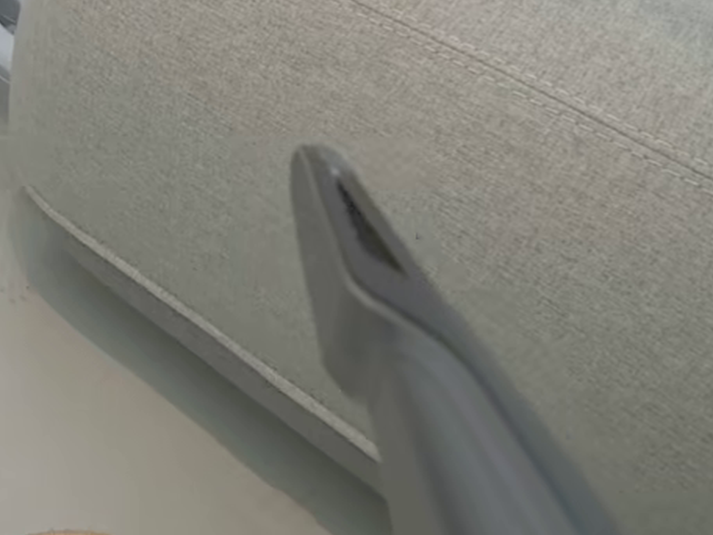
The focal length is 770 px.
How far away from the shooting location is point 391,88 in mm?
347

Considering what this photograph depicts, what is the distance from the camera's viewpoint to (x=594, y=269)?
346 millimetres

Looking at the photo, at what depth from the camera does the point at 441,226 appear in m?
0.357

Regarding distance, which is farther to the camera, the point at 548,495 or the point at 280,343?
the point at 280,343

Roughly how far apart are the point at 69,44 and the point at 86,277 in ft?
0.826

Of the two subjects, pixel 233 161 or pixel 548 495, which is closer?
pixel 548 495

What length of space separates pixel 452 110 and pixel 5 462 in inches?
14.38

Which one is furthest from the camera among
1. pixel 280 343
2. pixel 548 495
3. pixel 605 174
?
pixel 280 343

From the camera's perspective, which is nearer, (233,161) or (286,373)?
(233,161)

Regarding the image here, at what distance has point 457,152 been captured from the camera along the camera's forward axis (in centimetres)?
34.6

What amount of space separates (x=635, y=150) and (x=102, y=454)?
0.375 meters

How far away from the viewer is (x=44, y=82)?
415 millimetres

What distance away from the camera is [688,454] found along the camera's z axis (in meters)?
0.365

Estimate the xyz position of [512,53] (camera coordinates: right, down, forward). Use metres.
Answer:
(0.064, -0.091, 0.345)

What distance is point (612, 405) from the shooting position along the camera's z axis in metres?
0.367

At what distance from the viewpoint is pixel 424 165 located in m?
0.350

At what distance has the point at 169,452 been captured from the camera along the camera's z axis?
0.539 meters

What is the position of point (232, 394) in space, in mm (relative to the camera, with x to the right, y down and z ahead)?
(-91, 95, 582)

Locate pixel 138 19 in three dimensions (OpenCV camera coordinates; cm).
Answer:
(-10.7, -12.7, 36.9)

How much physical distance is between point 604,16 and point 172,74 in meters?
0.193

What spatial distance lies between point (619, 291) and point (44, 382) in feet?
1.248

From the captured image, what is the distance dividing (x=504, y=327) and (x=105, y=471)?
0.293m

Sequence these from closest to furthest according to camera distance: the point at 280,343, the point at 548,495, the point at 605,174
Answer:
1. the point at 548,495
2. the point at 605,174
3. the point at 280,343
